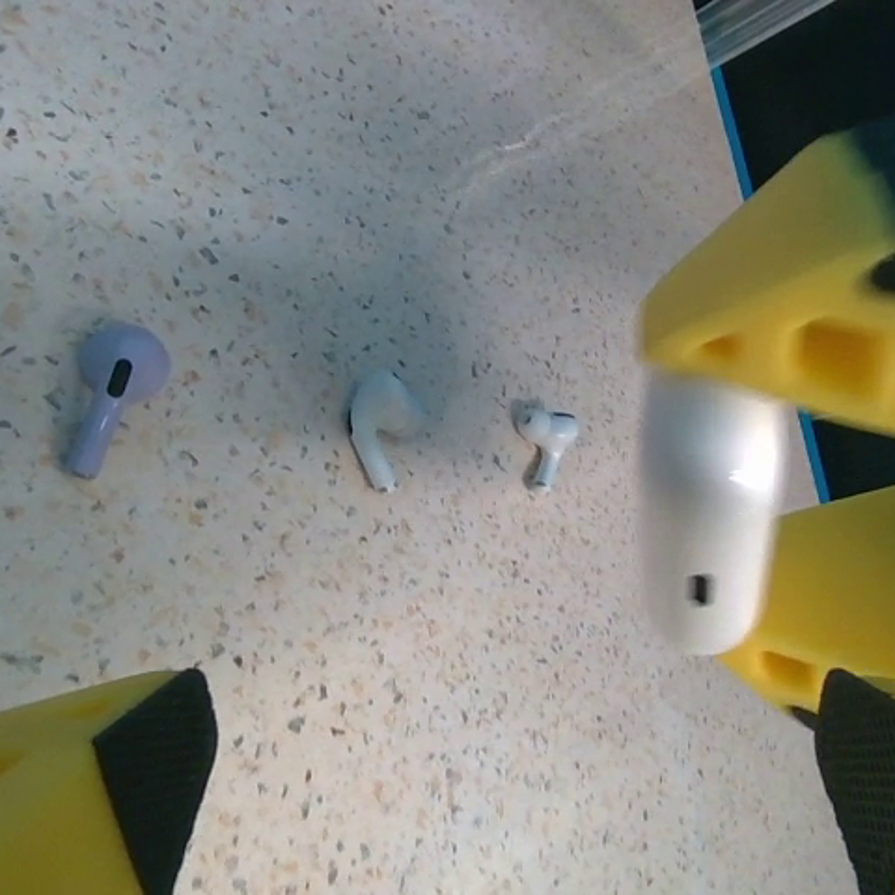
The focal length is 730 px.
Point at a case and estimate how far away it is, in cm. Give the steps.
Location: (709, 502)
Endpoints: (643, 510), (776, 522)
Apparent size = √((776 − 643)² + (522 − 510)²) = 134 px
Physical size ≈ 2.0 cm
Distance from the camera = focal length × physical size / apparent size = 730 × 2.0 / 134 = 10.9 cm
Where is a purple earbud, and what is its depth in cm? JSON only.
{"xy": [105, 392], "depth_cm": 14.0}
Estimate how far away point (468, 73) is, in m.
0.296
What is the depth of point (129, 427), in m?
0.152
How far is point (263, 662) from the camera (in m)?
0.163
